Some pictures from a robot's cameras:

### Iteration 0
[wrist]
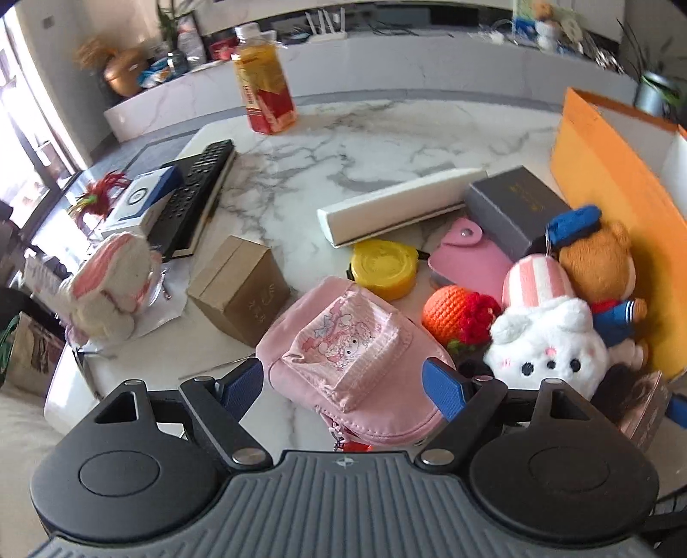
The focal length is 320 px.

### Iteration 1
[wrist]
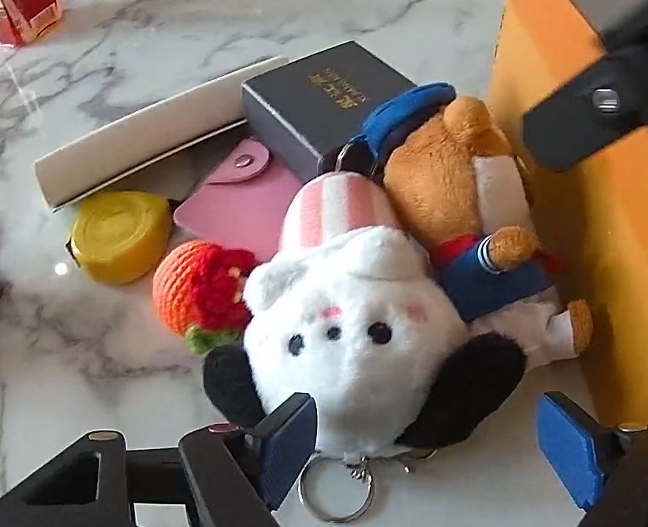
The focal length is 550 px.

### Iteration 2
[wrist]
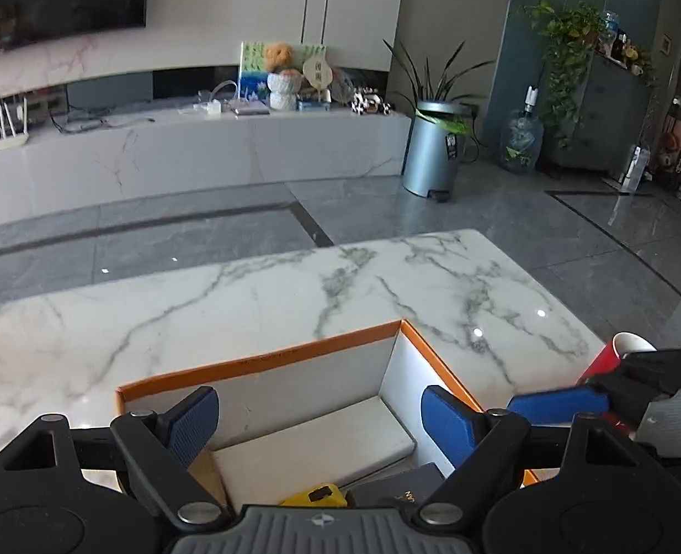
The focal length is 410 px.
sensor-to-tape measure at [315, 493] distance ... 24.6 centimeters.
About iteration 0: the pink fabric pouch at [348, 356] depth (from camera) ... 18.1 centimeters.
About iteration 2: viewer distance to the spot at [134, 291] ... 44.9 centimeters.
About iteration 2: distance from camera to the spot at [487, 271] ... 59.7 centimeters.
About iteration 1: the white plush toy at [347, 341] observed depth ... 13.8 centimeters.
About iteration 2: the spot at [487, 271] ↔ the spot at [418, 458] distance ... 37.0 centimeters.
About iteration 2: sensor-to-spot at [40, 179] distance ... 140.1 centimeters.
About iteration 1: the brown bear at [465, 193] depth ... 15.6 centimeters.
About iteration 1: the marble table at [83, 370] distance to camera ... 19.0 centimeters.
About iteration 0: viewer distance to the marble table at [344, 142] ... 38.6 centimeters.
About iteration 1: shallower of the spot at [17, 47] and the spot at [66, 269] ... The spot at [66, 269].
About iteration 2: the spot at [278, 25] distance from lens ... 157.0 centimeters.
